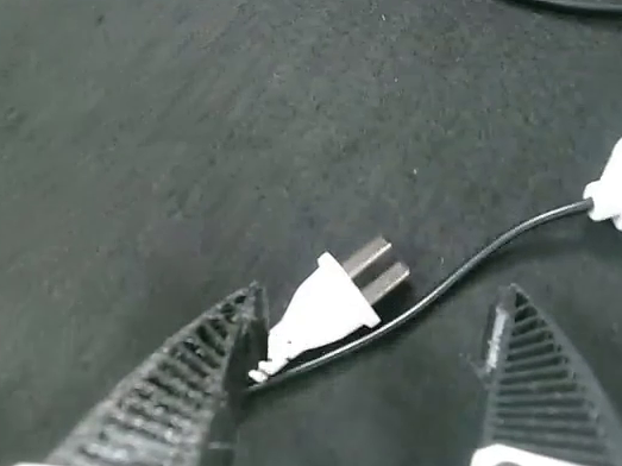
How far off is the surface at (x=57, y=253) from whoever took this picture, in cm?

Its depth is about 19.4 centimetres.

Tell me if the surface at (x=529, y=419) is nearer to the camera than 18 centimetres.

Yes

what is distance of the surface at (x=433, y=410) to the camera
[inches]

That's 5.9 inches.

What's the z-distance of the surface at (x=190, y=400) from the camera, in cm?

Roughly 9.4 centimetres from the viewpoint.

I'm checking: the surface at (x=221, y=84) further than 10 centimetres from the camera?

Yes

